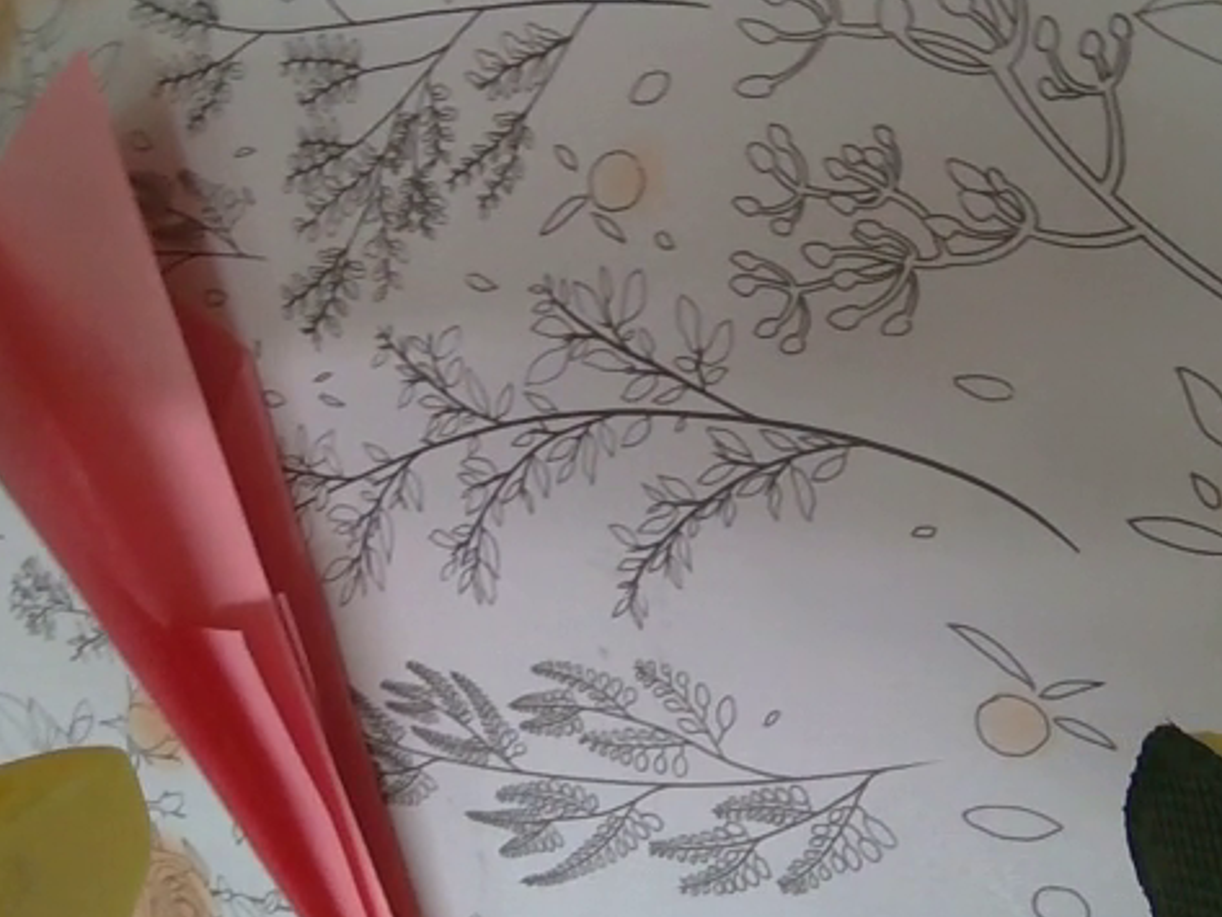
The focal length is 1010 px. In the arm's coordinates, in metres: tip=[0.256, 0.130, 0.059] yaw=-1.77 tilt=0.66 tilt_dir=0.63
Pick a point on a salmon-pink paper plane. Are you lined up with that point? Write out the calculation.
Salmon-pink paper plane: at (112, 401)
Where the gripper would land if lowered straight down: (819, 660)
Offset right in the image ≈ -0.135 m
Offset up in the image ≈ 0.037 m
Image right, in the arm's axes = (cos(yaw), sin(yaw)) = (cos(-1.77), sin(-1.77)) = (-0.198, -0.980)
Image up, in the arm's axes = (-sin(yaw), cos(yaw)) = (0.980, -0.198)
Move = offset right · image right + offset up · image up = -0.135 · (-0.198, -0.980) + 0.037 · (0.980, -0.198) = (0.063, 0.125) m
Target = tip + move = (0.256, 0.130) + (0.063, 0.125) = (0.319, 0.255) m
Distance to move = √(0.063² + 0.125²) = 0.140 m
Lined up (within 0.02 m)? 0.140 ≥ 0.02, so no
